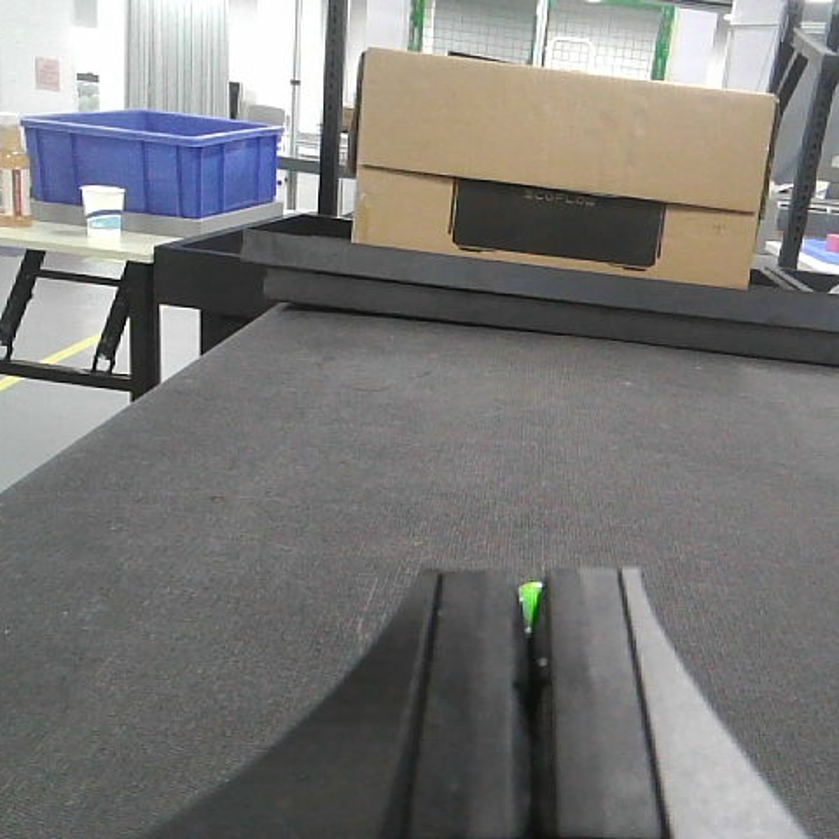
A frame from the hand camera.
Is the cardboard box seen at (485, 158) small enough across to fit a 100 mm opening? (yes/no) -> No.
Which is closer to where the photo was taken from, the cardboard box seen at (485, 158) or the blue bin seen at (180, 165)? -> The cardboard box.
Longest side of the cardboard box seen at (485, 158) — how long? -> 453 mm.
